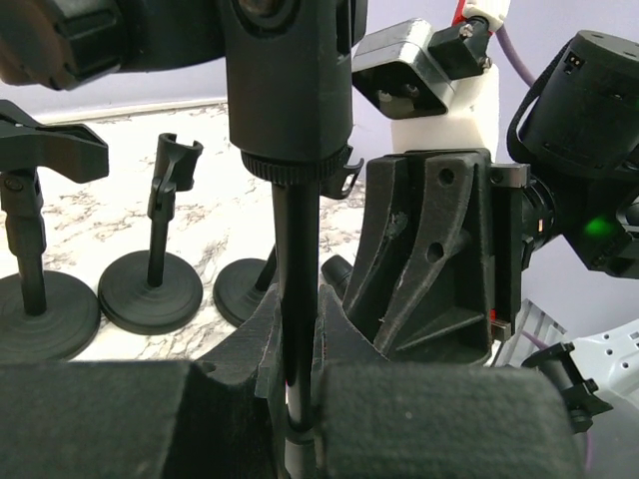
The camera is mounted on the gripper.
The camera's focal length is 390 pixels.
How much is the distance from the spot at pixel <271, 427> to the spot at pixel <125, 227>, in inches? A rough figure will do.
20in.
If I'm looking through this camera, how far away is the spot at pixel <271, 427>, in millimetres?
70mm.
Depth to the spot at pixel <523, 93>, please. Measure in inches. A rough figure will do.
25in.
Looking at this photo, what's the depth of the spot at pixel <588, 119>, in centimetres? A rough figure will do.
19cm.
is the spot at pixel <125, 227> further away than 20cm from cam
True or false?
True.
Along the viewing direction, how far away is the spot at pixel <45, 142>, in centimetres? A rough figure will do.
25cm.
